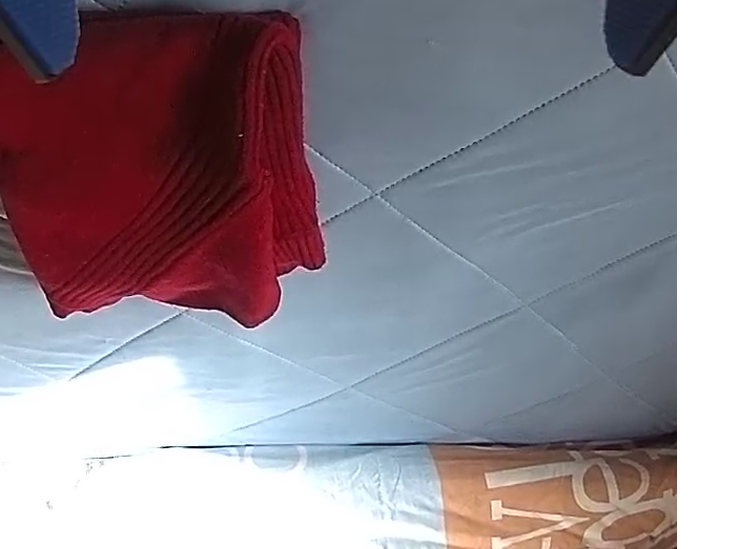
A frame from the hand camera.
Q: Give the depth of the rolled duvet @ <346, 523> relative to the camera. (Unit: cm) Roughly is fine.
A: 90 centimeters
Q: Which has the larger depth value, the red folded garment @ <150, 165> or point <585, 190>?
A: point <585, 190>
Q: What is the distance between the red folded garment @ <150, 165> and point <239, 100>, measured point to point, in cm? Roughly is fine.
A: 8 centimeters
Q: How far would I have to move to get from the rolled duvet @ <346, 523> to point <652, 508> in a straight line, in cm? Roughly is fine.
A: 51 centimeters
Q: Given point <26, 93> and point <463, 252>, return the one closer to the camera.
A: point <26, 93>
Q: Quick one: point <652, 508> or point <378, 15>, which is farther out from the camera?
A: point <652, 508>
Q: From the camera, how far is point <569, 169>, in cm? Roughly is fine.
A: 48 centimeters
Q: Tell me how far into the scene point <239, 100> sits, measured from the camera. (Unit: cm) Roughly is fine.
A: 36 centimeters
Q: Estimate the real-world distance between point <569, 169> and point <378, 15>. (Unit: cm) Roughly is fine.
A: 21 centimeters
